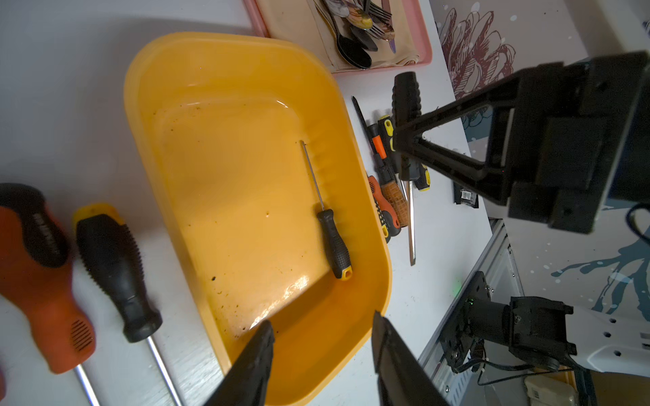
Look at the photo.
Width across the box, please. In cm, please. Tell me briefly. 16.0 cm or so.
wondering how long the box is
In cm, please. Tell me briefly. Probably 24.7 cm.
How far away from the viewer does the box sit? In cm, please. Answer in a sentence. Its depth is about 22.7 cm.
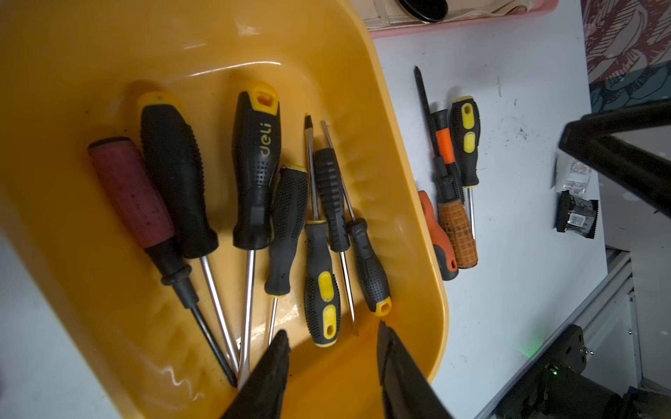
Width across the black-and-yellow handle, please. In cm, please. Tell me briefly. 2.2 cm or so.
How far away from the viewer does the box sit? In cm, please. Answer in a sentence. Its depth is about 13.5 cm.
